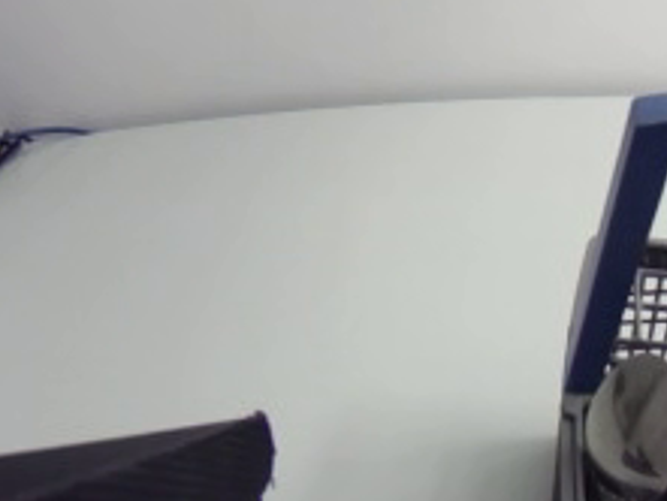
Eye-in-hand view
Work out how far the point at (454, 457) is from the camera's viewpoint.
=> Depth: 31.7 cm.
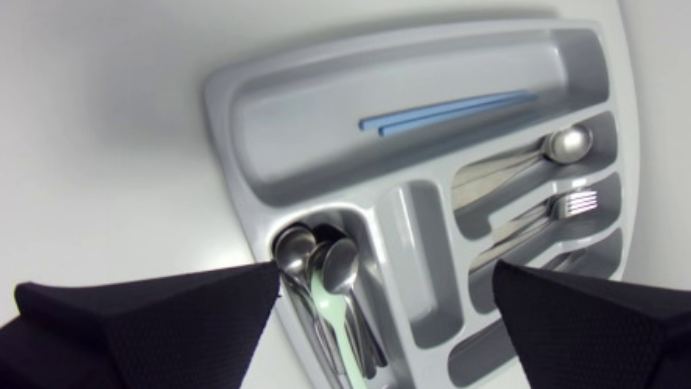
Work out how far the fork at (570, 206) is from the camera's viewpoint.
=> Depth: 31.7 cm.
